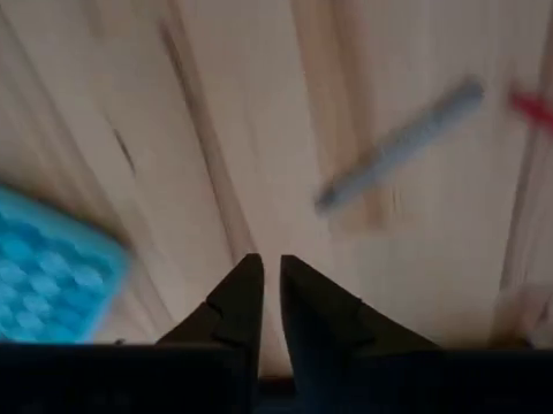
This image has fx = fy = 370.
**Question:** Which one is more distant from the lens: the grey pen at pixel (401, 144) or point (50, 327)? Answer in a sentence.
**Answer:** Point (50, 327) is further away.

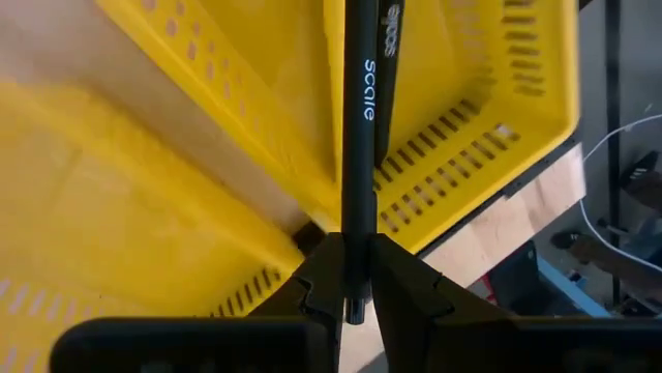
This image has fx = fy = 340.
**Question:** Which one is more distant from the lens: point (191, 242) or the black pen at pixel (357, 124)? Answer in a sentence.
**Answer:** Point (191, 242) is further away.

